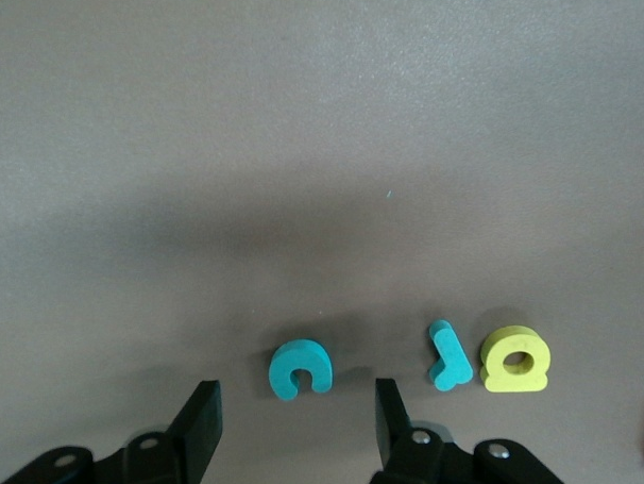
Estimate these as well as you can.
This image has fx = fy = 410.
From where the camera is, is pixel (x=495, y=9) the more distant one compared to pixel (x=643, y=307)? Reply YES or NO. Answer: NO
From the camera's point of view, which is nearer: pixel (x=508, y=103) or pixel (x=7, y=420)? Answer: pixel (x=508, y=103)
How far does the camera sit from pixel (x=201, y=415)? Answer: 13.5 centimeters
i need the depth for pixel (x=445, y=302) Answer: 16.1 centimeters
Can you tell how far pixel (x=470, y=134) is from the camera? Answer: 14.5 centimeters
